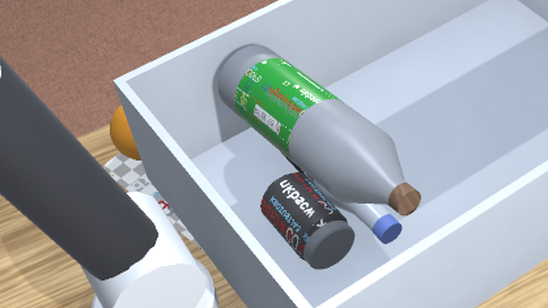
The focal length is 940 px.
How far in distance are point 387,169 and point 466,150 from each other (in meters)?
0.25

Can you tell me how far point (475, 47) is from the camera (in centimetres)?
129.0

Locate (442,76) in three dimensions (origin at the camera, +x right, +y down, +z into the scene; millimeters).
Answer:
(229, -106, 1260)

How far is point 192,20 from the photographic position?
9.356 feet

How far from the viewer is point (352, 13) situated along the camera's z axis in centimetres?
121.2

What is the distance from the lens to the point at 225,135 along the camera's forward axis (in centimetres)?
122.2

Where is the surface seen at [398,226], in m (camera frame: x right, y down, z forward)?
(0.141, 0.082, 1.056)

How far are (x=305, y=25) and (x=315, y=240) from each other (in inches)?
11.70

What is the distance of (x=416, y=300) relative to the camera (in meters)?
0.93

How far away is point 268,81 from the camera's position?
107.3 centimetres

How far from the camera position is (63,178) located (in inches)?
32.15

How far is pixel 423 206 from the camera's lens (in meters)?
1.12
